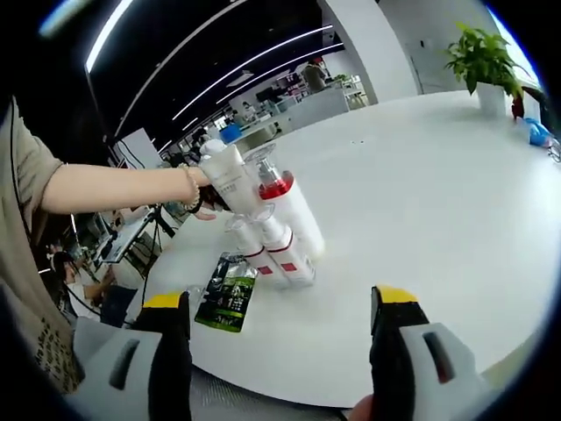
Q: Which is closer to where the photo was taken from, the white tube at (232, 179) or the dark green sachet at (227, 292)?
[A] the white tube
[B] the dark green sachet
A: [A] the white tube
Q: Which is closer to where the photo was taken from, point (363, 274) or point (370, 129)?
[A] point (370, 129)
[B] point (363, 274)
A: [B] point (363, 274)
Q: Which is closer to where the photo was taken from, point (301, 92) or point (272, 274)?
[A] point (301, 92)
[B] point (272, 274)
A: [B] point (272, 274)
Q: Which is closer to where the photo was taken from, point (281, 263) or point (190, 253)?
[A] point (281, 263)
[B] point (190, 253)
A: [A] point (281, 263)
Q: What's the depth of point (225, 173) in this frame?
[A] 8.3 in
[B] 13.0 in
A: [A] 8.3 in
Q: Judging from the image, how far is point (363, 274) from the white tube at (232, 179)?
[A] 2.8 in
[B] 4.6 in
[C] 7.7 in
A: [C] 7.7 in
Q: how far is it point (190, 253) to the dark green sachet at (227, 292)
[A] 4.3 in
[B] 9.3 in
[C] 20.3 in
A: [B] 9.3 in
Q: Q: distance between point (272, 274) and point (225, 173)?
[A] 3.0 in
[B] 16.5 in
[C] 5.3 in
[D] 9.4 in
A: [C] 5.3 in
